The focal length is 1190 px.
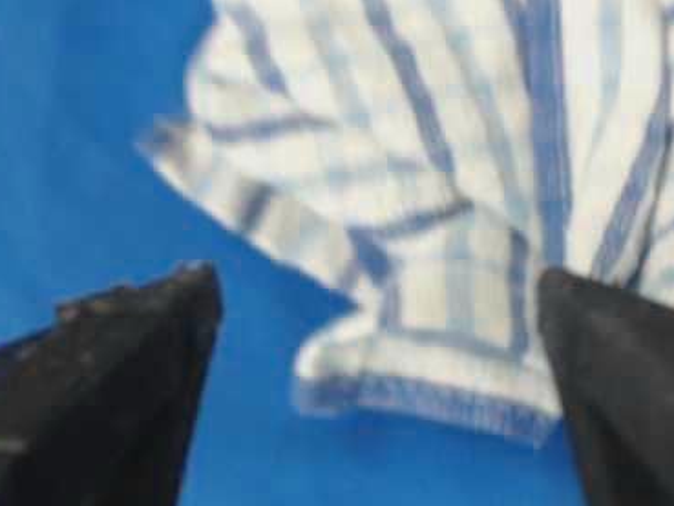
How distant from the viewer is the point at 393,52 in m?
0.26

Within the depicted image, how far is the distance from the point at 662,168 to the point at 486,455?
7.0 centimetres

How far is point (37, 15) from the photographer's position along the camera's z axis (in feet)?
0.91

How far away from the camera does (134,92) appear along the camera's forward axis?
0.888ft

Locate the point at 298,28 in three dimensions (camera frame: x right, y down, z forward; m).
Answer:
(-0.008, -0.050, 0.264)

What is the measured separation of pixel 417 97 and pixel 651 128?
0.05 meters

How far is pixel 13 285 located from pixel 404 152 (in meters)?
0.09

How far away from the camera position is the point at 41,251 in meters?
0.26

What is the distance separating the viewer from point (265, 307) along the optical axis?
0.827 ft

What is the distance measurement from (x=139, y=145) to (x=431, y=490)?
9.9 centimetres

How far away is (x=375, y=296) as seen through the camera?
0.25 m

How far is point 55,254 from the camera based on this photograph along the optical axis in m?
0.26

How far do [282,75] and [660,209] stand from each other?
0.09 meters

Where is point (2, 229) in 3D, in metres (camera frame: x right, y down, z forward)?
(-0.072, -0.005, 0.260)

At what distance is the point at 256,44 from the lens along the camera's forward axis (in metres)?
0.27

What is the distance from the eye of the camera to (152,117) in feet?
0.88

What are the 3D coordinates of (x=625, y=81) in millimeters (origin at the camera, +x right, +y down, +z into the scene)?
(61, -36, 250)
